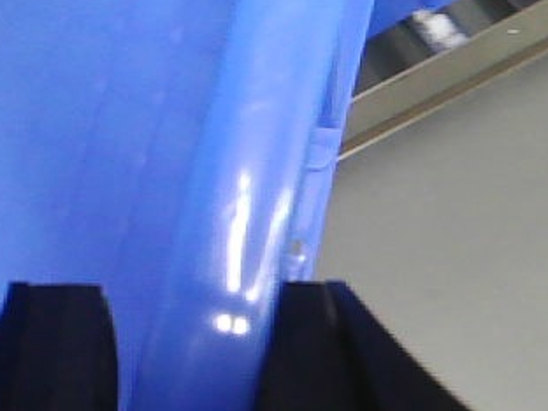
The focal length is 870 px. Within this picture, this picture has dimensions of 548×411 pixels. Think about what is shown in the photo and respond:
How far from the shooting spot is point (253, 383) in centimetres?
10.5

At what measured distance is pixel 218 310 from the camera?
10.7cm

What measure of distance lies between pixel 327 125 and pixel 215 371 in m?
0.105

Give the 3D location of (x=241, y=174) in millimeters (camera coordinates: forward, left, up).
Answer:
(106, 4, 4)

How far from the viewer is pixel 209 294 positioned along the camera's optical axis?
0.354 ft

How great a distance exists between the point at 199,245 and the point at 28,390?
2.9 centimetres

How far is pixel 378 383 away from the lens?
9.3 cm

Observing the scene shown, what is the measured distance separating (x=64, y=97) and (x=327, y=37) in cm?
18.3

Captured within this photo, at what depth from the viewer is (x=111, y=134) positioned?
274mm

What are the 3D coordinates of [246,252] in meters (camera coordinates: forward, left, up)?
(0.111, 0.003, -0.006)

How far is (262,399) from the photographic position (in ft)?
0.331

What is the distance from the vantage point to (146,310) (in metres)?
0.256

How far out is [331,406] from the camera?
3.79 inches

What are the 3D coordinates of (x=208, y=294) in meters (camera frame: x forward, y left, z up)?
(0.108, 0.008, -0.011)

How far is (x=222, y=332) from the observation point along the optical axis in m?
0.106
